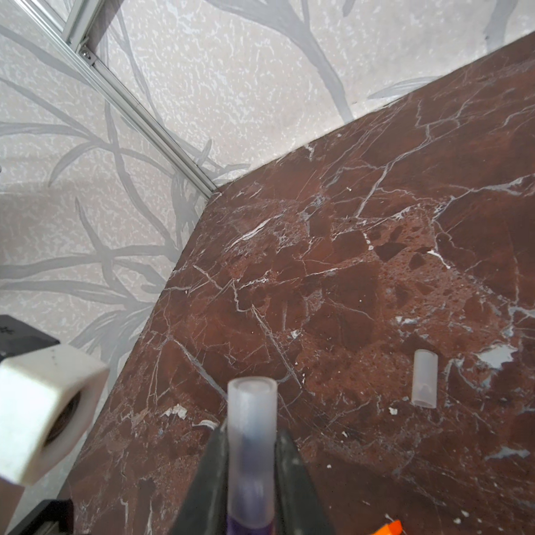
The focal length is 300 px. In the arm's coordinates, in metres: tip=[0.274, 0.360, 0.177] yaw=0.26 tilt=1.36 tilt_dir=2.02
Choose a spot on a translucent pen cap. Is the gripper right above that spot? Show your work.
Translucent pen cap: pixel (250, 424)
Where the gripper would land: (432, 527)
Gap right in the picture ≈ 0.009 m (measured parallel to the ground, though from here the point appears left of the landing spot)
Gap up in the picture ≈ -0.001 m
Picture right, in the arm's axes = (cos(yaw), sin(yaw)) = (cos(0.26), sin(0.26)) = (0.966, 0.257)
Picture up, in the arm's axes = (-sin(yaw), cos(yaw)) = (-0.257, 0.966)
Move = gap right * picture right + gap up * picture up = 0.009 * (0.966, 0.257) + (-0.001) * (-0.257, 0.966) = (0.009, 0.001) m
Goal = tip + move = (0.274, 0.360) + (0.009, 0.001) = (0.283, 0.361) m
Distance to move = sqrt(0.009^2 + 0.001^2) = 0.009 m
Lined up (within 0.02 m)? 0.009 < 0.02, so yes
